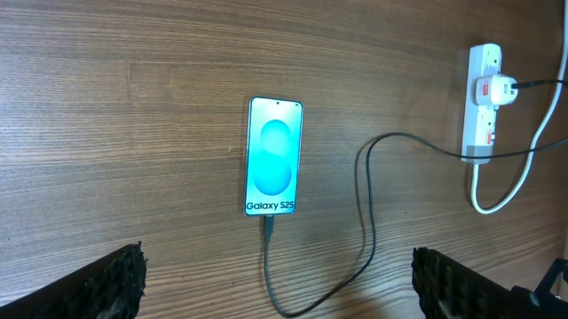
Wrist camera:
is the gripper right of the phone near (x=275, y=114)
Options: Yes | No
Yes

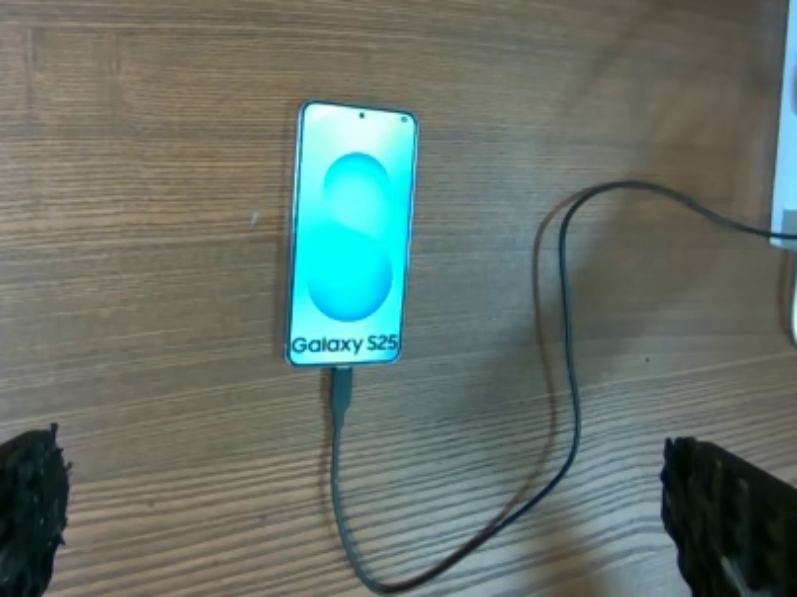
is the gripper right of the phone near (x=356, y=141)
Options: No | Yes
Yes

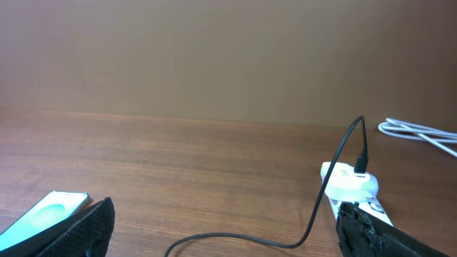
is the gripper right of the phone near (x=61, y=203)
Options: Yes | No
Yes

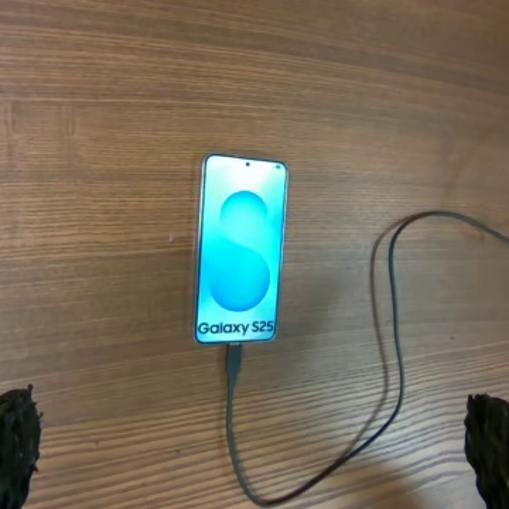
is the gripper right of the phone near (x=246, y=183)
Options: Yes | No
Yes

